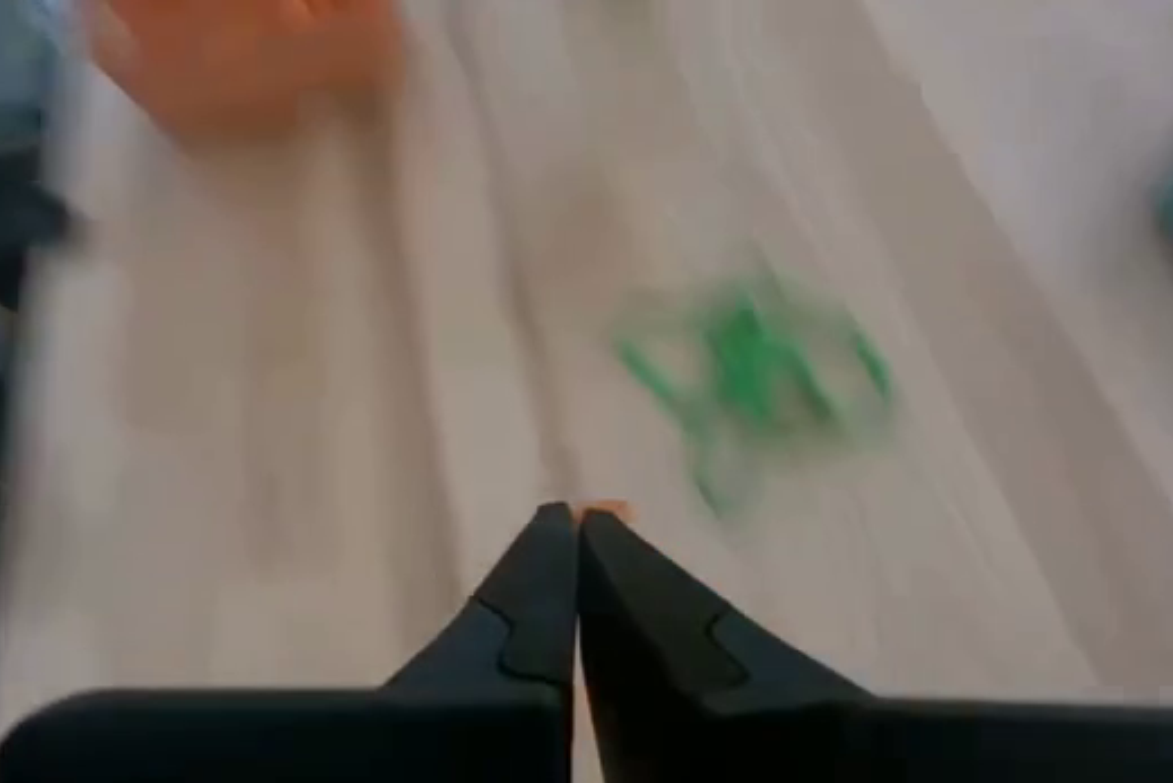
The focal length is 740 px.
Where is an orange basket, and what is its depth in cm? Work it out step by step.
Pixel: (222, 64)
Edge pixels: (102, 69), (395, 69)
Size in pixels = 395 − 102 = 293 px
True size ≈ 13.6 cm
Distance from the camera = focal length × true size / size in pixels = 740 × 13.6 / 293 = 34.3 cm
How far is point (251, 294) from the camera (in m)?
0.331
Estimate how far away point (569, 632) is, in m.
0.068
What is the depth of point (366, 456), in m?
0.286
